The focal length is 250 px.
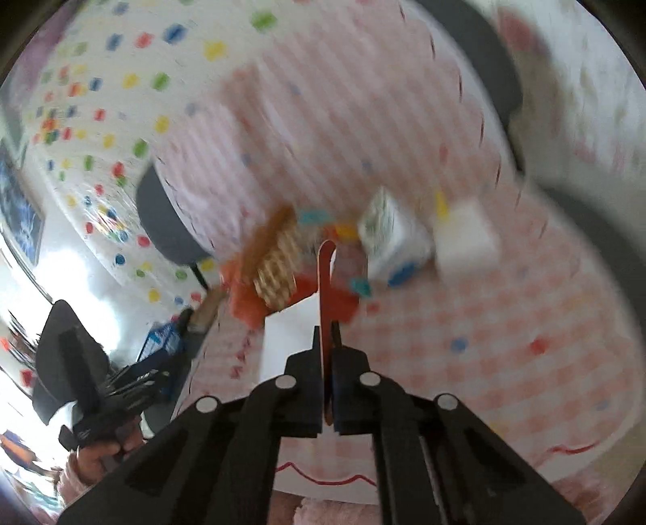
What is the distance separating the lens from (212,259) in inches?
26.11

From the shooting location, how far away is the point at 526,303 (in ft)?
0.542

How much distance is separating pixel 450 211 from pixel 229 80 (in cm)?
40.4

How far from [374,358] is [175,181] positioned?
481mm

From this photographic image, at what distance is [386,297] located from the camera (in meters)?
0.265

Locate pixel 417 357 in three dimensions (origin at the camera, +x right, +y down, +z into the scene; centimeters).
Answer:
(8.3, 7.3, 19.7)

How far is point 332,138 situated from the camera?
0.321m

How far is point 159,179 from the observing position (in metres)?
0.434

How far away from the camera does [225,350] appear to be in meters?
0.358

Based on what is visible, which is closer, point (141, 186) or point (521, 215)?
point (521, 215)

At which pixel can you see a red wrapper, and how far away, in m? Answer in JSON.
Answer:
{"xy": [343, 301], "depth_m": 0.273}

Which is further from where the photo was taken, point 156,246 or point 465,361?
point 156,246

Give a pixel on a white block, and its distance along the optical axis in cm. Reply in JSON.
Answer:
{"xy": [464, 242], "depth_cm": 22.5}

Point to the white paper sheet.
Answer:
[288, 334]

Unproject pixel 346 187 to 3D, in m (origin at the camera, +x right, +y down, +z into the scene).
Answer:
(0.038, -0.133, 0.370)

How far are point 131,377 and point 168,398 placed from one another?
15.7cm

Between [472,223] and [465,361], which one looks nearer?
[465,361]

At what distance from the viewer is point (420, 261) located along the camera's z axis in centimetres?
24.1

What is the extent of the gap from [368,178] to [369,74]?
162 mm

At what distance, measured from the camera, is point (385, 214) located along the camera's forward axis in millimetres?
277
